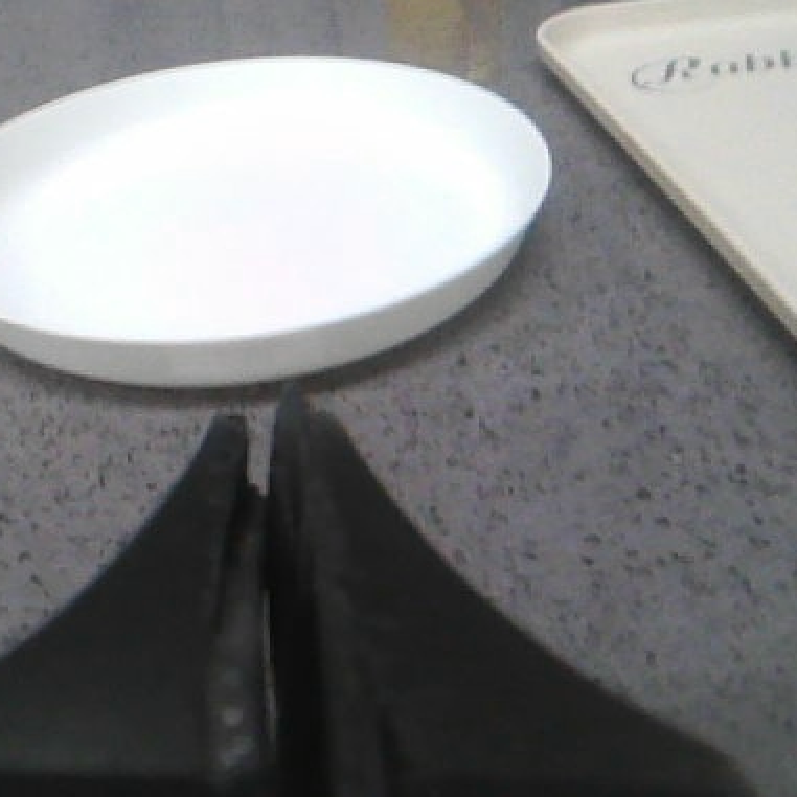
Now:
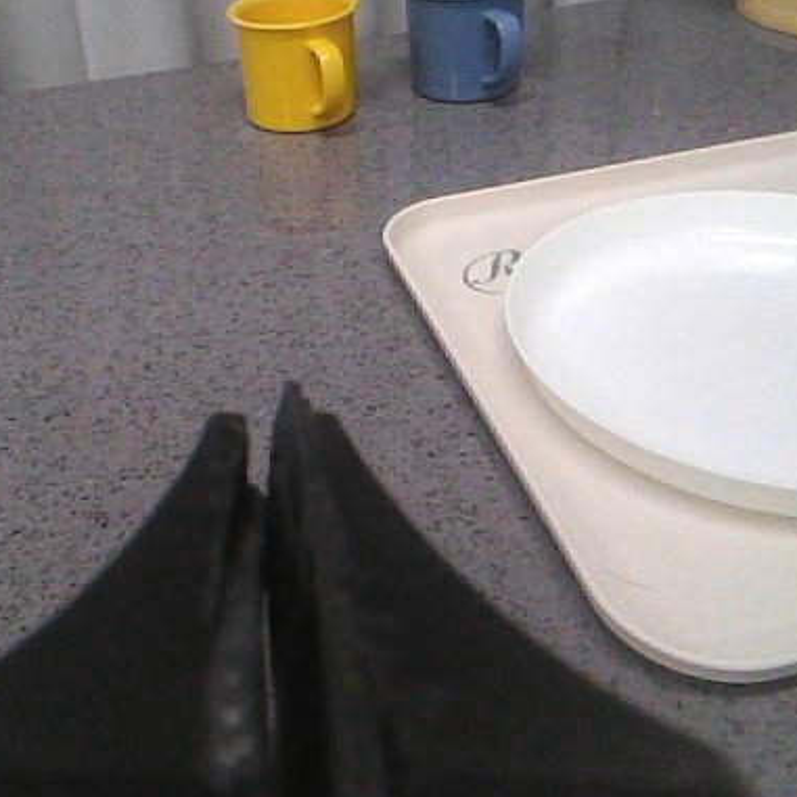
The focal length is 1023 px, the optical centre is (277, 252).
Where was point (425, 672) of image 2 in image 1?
on the gripper
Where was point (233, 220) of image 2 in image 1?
[362, 38]
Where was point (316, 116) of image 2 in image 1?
out of view
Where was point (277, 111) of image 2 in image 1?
out of view
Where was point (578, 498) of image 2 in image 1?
[785, 261]
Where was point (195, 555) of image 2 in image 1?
on the gripper
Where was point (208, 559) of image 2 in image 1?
on the gripper
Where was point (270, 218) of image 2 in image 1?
[404, 37]
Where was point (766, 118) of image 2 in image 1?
out of view
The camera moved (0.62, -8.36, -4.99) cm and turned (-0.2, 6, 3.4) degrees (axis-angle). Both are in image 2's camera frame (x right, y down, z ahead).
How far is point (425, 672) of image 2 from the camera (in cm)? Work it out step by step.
In image 1: it moves with the camera, so can't triangulate
Depth by eye: about 6.8 cm
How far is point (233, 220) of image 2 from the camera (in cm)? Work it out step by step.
In image 1: (362, 38)
Lens distortion: small
With the camera's turn undone = (362, 38) rotated by (0.2, -6, -3.4) degrees = (242, 33)
Shift in y = 33 - 220 = -187 px
Pixels from centre = 33 - 252 = -219 px
Depth = (focal length * move down - pixels from centre * move ahead) / shift = (1023 * (-8.36) - (-219) * (-4.99)) / (-187) = (-8552.28 - 1092.81) / (-187) = -9645.09 / (-187) = 51.6 cm
